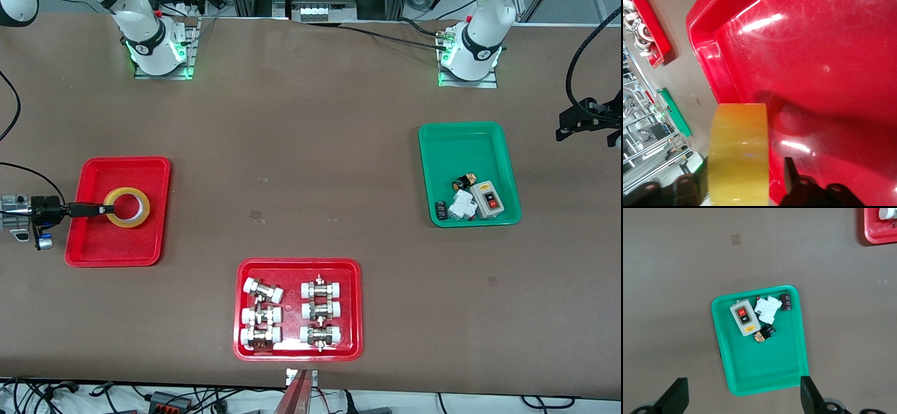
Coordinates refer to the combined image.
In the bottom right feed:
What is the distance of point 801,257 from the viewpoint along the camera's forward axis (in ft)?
1.895

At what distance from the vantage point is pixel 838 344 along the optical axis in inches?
25.12

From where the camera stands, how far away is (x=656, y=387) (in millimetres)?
631

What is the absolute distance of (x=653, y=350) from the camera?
0.606m

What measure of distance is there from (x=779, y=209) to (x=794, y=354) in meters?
0.453

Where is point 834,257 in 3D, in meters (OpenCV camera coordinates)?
(0.229, -0.165, 0.583)

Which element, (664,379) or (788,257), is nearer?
(788,257)

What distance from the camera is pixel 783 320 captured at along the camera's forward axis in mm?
607

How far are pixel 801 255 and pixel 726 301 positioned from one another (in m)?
0.268

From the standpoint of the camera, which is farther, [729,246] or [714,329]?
[714,329]

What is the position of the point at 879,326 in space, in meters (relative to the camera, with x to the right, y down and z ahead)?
(0.398, 0.053, 0.634)

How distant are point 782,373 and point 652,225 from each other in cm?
60.7

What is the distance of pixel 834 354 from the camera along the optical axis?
64.4 cm

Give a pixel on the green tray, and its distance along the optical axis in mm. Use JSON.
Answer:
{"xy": [761, 370], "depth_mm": 636}

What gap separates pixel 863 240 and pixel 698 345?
611mm

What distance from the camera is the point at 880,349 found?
65.0 cm

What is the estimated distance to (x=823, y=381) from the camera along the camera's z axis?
26.00 inches

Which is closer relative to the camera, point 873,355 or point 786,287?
point 786,287
